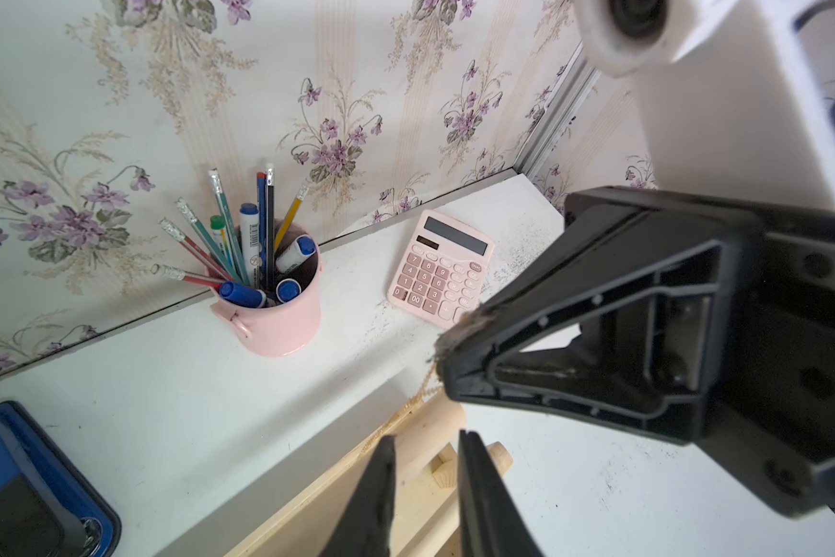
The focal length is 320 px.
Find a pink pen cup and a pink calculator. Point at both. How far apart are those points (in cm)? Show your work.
Pink pen cup: at (272, 332), depth ≈ 30.5 cm
Pink calculator: at (435, 286), depth ≈ 44.3 cm
Difference across the image ≈ 15.9 cm
Depth difference = 44.3 − 30.5 = 13.8 cm
Distance = √(difference across the image² + depth difference²) = √(15.9² + 13.8²) = 21.1 cm
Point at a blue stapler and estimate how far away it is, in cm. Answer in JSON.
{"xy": [71, 527], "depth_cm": 22.4}
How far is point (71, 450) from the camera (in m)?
0.28
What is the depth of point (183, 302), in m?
0.37
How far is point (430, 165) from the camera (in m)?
0.52
